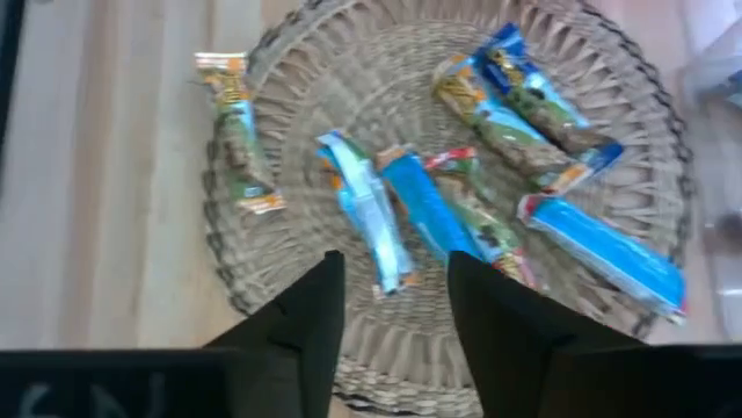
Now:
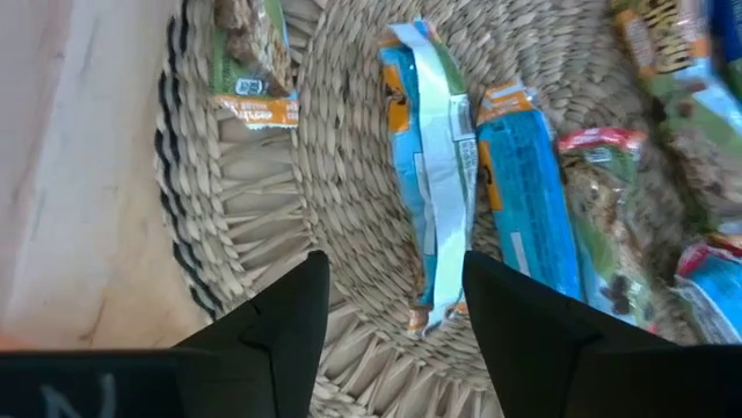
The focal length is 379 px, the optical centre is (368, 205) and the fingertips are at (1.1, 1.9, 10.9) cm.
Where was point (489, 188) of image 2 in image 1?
[397, 203]
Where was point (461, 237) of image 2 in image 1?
[387, 234]
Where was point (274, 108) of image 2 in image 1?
[269, 200]
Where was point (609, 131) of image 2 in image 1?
[454, 151]
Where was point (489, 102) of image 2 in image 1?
[382, 158]
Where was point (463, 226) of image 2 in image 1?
[387, 228]
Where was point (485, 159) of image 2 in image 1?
[390, 188]
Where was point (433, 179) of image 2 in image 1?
[364, 209]
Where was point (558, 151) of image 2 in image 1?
[427, 171]
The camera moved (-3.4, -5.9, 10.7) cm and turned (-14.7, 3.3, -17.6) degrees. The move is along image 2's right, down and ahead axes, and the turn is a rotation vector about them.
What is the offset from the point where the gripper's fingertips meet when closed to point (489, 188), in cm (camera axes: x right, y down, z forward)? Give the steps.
Match in image 1: (397, 203)
Lens distortion: small
With the camera's turn undone = (397, 203) rotated by (14.7, -3.3, 17.6) degrees = (390, 111)
Disparity in x = 390 - 489 = -99 px
Pixels from centre = 390 - 368 = 22 px
Depth = (focal length * move right - pixels from centre * move ahead) / disparity = (379 * (-3.4) - 22 * 10.7) / (-99) = (-1288.6 - 235.4) / (-99) = -1524 / (-99) = 15.4 cm
Right of the camera = (x - centre x) * depth / focal length = (489 - 368) * 15.4 / 379 = 4.9 cm
Down from the camera = (y - centre y) * depth / focal length = (188 - 205) * 15.4 / 379 = -0.7 cm
From the fingertips = (right, down, depth) - fingertips = (4.9, -0.7, 15.4) - (1.1, 1.9, 10.9) = (3.8, -2.6, 4.5) cm
Is that point where the fingertips would close? no
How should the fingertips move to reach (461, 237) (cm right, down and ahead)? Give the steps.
Match in image 1: (387, 234)
Lens distortion: small
With the camera's turn undone = (387, 234) rotated by (14.7, -3.3, 17.6) degrees = (371, 139)
Disparity in y = 139 - 237 = -98 px
Pixels from centre = 139 - 205 = -66 px
Depth = (focal length * move down - pixels from centre * move ahead) / disparity = (379 * (-5.9) - (-66) * 10.7) / (-98) = (-2236.1 - (-706.2)) / (-98) = -1529.9 / (-98) = 15.6 cm
Right of the camera = (x - centre x) * depth / focal length = (461 - 368) * 15.6 / 379 = 3.8 cm
Down from the camera = (y - centre y) * depth / focal length = (237 - 205) * 15.6 / 379 = 1.3 cm
From the fingertips = (right, down, depth) - fingertips = (3.8, 1.3, 15.6) - (1.1, 1.9, 10.9) = (2.7, -0.6, 4.7) cm
Is that point where the fingertips would close? no
